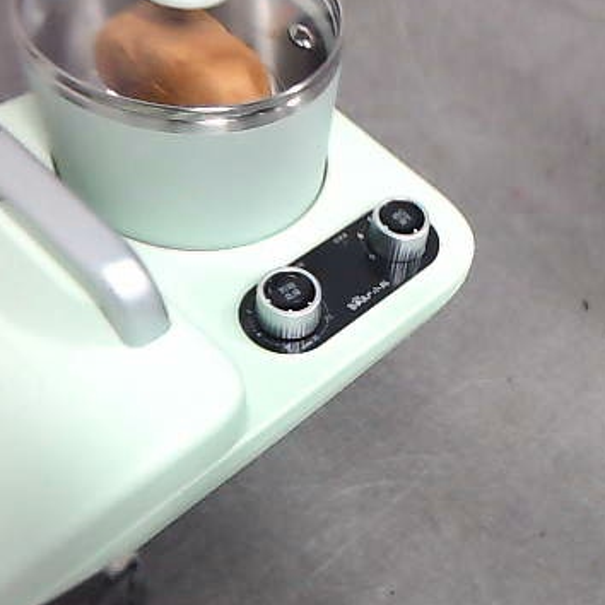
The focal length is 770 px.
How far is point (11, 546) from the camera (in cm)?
29.4
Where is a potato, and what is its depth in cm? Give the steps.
Pixel: (183, 58)
Opposite edges: (95, 43), (267, 71)
Size in the image = sqrt((267 - 95)^2 + (71 - 43)^2) = 174 px
Actual size ≈ 8.5 cm
Distance from the camera = focal length * actual size / size in the image = 770 * 8.5 / 174 = 37.6 cm
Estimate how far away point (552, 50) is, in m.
0.663
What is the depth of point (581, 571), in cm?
41.8
